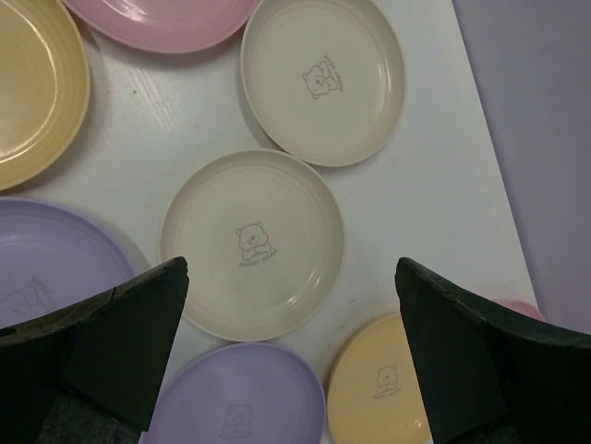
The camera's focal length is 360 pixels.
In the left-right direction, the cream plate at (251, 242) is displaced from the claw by 5.1 cm to the left.
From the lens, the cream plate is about 38.8 cm away.
